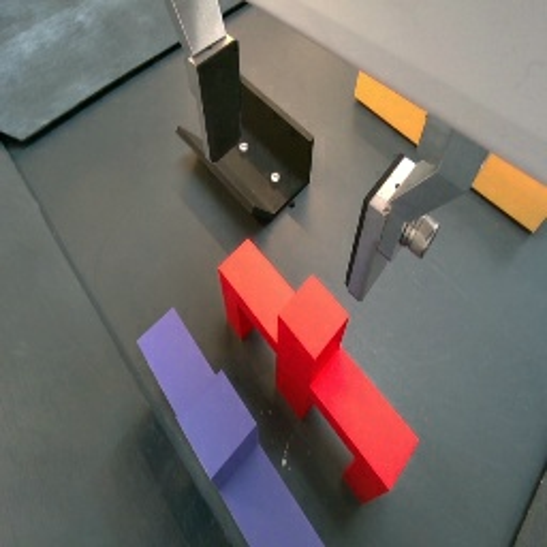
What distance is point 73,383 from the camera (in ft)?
0.790

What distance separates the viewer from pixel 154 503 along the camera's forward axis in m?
0.216

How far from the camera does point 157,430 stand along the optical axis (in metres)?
0.253

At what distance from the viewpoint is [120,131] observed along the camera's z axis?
1.355 ft

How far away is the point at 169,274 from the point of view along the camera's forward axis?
327 millimetres

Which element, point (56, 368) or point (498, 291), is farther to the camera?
point (498, 291)

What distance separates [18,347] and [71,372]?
0.124 ft

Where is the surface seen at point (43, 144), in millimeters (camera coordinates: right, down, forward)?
(-275, -119, 406)

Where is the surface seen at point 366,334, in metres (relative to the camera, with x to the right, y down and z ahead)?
(0.089, 0.041, 0.299)

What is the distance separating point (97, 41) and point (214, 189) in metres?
0.233

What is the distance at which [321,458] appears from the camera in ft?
0.846

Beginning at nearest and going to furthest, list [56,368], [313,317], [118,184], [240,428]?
[240,428] < [313,317] < [56,368] < [118,184]

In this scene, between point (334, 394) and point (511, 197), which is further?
point (511, 197)

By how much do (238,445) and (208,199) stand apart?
0.240 meters

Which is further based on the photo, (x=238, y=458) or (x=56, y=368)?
(x=56, y=368)

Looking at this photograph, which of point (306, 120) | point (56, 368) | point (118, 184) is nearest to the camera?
point (56, 368)

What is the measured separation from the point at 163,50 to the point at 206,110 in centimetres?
37.4

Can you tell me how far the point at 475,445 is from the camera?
0.850ft

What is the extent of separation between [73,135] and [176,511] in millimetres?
361

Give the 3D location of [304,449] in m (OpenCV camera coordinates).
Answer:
(0.029, 0.104, 0.260)

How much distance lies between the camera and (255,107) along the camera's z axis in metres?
0.371

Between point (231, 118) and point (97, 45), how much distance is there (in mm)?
362

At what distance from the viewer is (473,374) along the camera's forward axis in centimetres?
28.2
